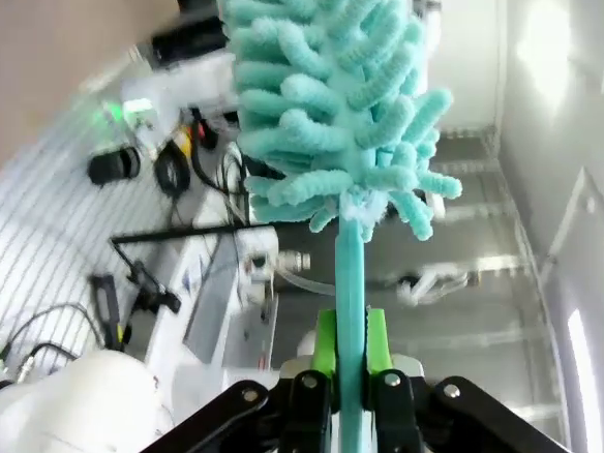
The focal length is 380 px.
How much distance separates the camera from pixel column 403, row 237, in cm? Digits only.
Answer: 305
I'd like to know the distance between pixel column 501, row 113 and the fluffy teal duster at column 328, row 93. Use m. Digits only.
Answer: 4.02
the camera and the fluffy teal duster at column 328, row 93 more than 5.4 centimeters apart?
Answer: Yes.
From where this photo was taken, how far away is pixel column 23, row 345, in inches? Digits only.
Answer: 21
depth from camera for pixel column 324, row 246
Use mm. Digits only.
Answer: 3256
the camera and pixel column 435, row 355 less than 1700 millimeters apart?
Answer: No.
